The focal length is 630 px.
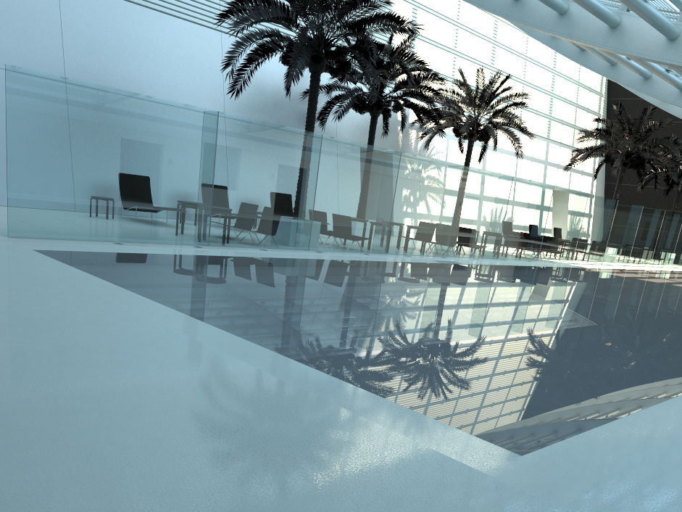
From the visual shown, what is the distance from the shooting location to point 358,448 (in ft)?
12.1

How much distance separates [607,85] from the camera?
4230 centimetres

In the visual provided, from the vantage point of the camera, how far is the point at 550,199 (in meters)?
23.4

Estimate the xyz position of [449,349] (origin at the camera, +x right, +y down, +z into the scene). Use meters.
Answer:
(1.21, 1.03, 6.96)

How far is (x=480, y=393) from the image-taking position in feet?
17.7

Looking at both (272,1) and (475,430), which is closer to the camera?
(475,430)

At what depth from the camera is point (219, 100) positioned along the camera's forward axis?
69.4 feet

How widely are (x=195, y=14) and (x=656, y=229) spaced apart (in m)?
22.9

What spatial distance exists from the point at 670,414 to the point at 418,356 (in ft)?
7.80

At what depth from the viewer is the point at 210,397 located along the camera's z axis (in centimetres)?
425

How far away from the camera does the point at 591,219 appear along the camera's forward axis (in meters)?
26.0

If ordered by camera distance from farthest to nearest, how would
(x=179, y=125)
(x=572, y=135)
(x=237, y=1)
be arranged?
(x=572, y=135), (x=237, y=1), (x=179, y=125)

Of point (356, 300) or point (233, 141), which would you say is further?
point (233, 141)

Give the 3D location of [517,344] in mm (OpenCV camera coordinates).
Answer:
(2177, 1087, 7761)

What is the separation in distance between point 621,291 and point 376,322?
11.3 m

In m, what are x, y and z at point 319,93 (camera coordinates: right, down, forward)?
(-0.76, -5.69, 24.33)

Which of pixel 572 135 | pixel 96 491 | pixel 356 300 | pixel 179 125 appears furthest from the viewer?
pixel 572 135

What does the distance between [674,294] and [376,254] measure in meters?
8.54

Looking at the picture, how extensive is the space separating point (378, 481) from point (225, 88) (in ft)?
64.2

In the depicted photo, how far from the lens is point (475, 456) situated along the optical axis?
387cm

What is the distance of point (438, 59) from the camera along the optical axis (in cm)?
2959

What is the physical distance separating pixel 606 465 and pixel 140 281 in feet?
21.2
